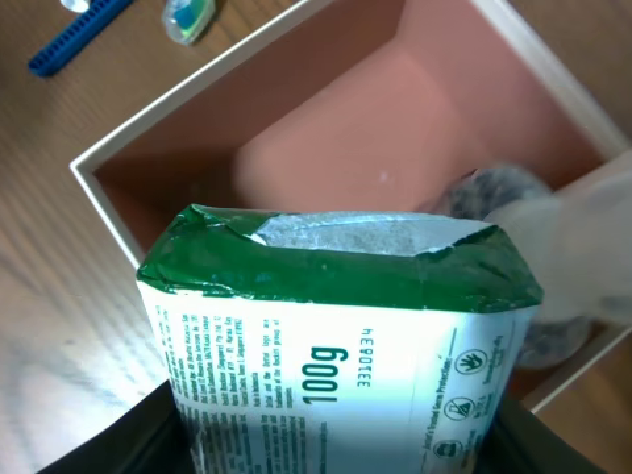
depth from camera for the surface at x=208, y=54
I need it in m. Estimated at 0.279 meters.
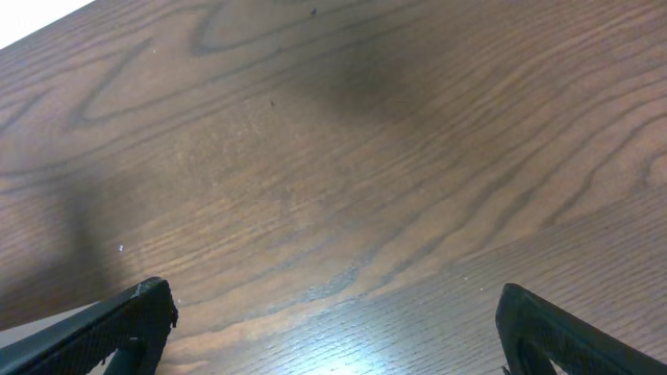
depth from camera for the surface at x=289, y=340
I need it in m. Estimated at 0.268 meters.
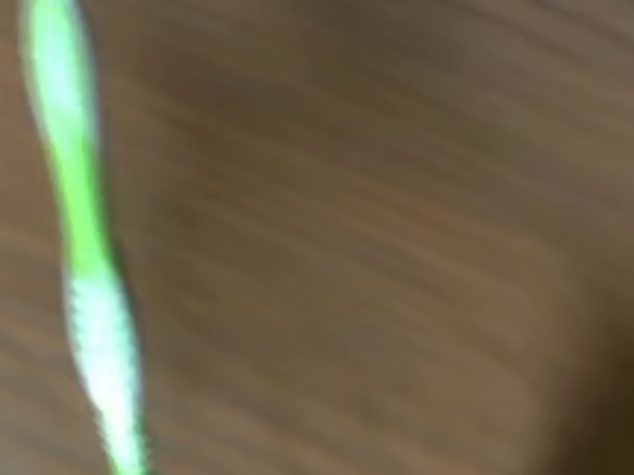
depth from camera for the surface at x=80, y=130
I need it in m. Estimated at 0.249 meters.
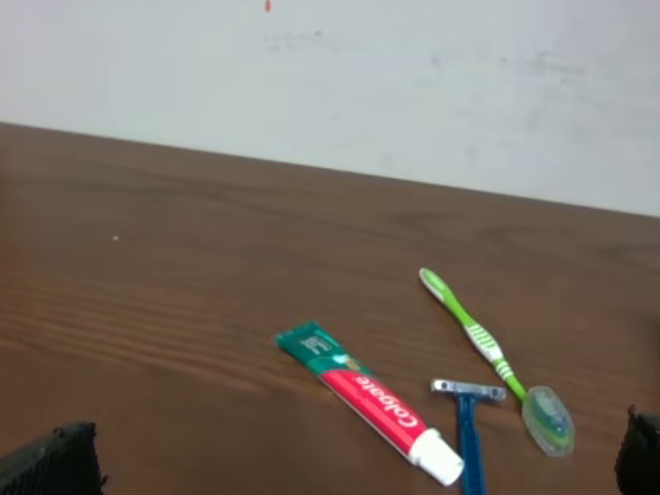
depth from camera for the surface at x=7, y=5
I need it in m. Estimated at 0.615 meters.
